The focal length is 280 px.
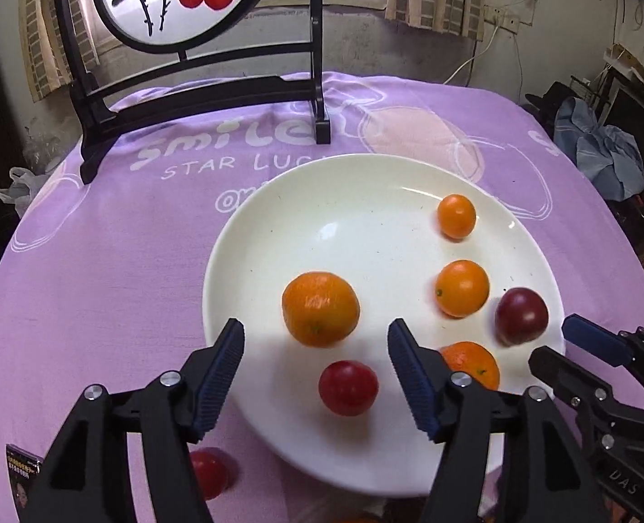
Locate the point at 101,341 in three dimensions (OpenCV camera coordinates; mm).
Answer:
(-169, 63, 160)

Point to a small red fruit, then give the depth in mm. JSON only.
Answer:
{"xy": [348, 387], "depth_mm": 126}

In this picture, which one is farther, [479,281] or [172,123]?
[172,123]

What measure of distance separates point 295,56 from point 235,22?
2.302ft

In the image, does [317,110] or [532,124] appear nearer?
[317,110]

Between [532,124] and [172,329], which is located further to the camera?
[532,124]

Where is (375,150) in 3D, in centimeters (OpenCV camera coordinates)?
(6.1, -12.5, 29.5)

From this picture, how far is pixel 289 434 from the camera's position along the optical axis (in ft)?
0.384

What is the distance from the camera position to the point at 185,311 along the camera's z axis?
0.181 m

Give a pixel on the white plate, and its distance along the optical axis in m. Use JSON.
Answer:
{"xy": [251, 229], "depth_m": 0.192}

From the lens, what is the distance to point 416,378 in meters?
0.083

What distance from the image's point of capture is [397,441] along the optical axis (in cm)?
13.0

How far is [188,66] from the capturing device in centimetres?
25.7

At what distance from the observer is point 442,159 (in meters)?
0.283

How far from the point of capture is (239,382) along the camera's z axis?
12.6 centimetres

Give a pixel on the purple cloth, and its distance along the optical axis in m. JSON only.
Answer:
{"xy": [92, 283], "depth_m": 0.187}

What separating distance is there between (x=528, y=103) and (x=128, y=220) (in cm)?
143.2

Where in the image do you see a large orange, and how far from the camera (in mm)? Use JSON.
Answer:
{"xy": [320, 309], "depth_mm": 138}

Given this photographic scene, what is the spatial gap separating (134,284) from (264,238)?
117 millimetres

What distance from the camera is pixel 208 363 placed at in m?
0.084

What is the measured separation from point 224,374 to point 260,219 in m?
0.131
